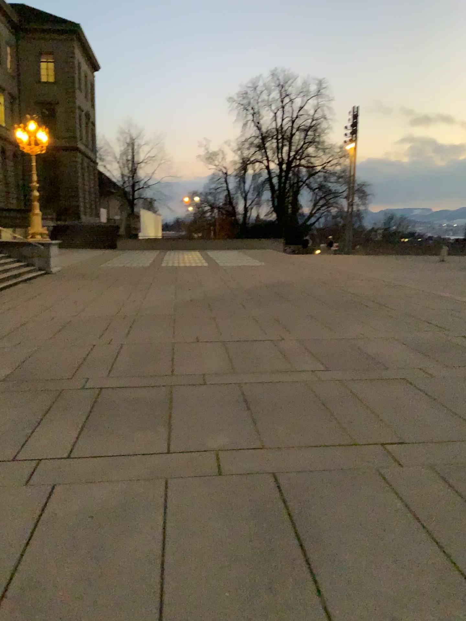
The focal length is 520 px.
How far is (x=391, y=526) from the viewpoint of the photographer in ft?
9.68

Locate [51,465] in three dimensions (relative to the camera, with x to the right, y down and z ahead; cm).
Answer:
(-130, 116, 370)

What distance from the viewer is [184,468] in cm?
368

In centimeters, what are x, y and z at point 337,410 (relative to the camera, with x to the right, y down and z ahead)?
(99, 99, 483)

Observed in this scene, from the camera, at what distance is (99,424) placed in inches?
176

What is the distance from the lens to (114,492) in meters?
3.33

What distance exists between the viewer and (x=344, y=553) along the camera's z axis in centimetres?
271

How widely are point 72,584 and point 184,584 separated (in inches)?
21.0

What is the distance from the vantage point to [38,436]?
421 cm

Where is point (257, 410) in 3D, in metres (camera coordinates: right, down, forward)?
(0.24, 1.00, 4.86)

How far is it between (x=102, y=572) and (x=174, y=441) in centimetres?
162

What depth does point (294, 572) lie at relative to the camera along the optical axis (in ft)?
8.35

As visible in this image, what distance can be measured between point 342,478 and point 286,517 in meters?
0.62

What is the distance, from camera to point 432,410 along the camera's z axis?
4.79 metres

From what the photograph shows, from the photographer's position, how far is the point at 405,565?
2613 mm
